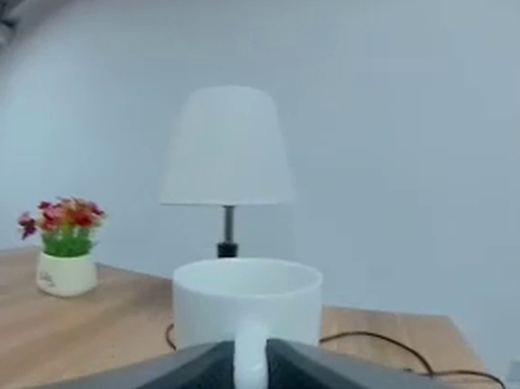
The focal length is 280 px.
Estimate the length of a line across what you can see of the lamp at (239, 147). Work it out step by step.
Actual size ≈ 18.1 cm
Edge pixels: (185, 203), (276, 110)
Size in the image = √((276 - 185)² + (203 - 110)²) = 130 px
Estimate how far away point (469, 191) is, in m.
0.50
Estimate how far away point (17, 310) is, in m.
0.38
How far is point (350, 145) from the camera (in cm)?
59.6
